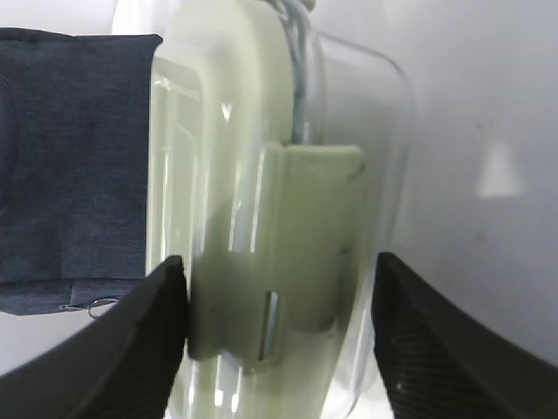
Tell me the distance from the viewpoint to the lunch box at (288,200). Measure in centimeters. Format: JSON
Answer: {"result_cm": 8.4}
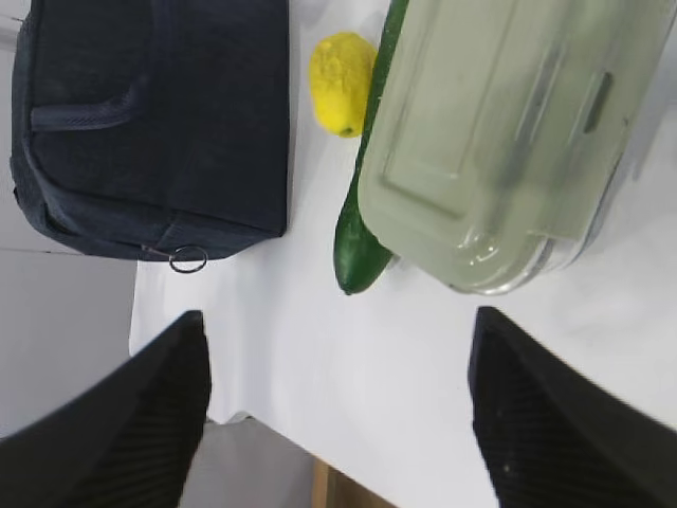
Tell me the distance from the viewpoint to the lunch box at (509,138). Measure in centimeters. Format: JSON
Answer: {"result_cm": 16.7}
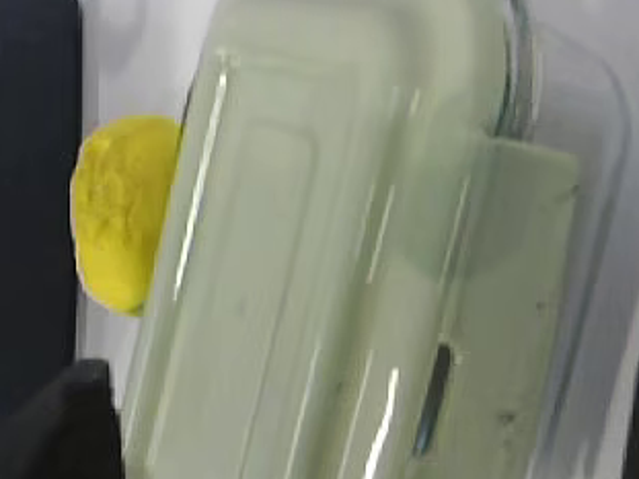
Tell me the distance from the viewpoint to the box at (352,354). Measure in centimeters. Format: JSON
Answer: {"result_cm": 16.2}
